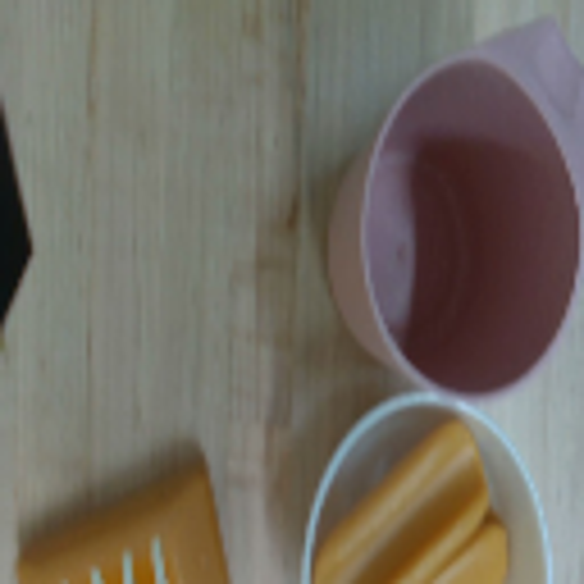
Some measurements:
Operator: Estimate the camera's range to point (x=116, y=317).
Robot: Approx. 288 mm
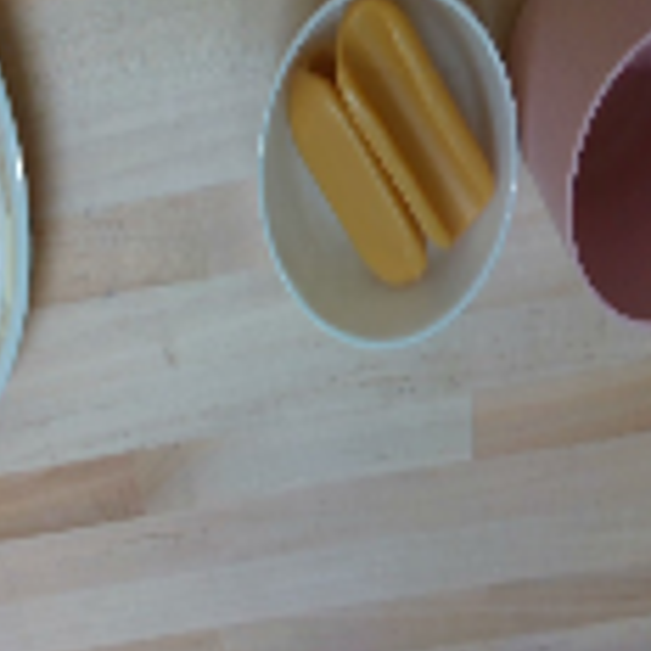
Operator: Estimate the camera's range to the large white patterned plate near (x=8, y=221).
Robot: Approx. 307 mm
